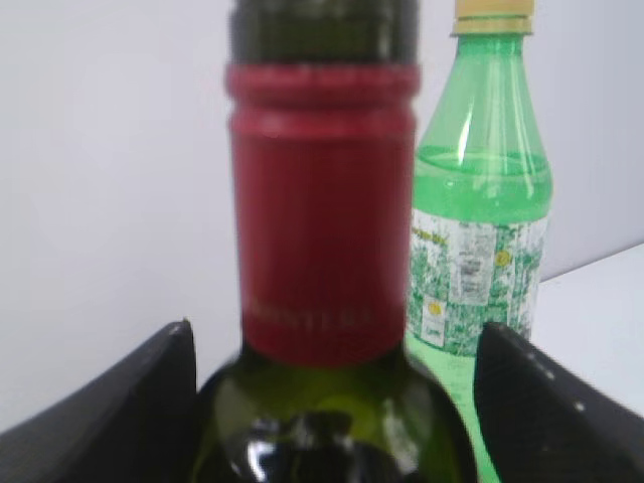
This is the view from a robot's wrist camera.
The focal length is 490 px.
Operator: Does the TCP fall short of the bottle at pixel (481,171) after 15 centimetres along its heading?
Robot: No.
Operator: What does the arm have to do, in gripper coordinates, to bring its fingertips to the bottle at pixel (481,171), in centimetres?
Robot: Right by 5.8 centimetres, up by 2.7 centimetres, forward by 8.6 centimetres.
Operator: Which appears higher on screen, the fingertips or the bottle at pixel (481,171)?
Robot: The bottle at pixel (481,171).
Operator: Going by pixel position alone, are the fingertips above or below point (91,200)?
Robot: Below.
